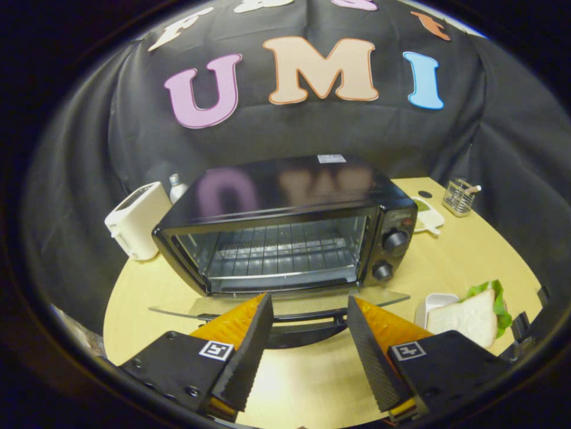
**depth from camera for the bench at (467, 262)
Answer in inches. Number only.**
10.7

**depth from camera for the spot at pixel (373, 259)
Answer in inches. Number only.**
9.3

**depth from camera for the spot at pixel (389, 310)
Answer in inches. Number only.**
9.6

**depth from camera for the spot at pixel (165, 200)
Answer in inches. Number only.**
20.3

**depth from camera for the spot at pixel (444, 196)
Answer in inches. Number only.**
18.5

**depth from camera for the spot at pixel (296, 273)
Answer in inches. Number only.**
12.0

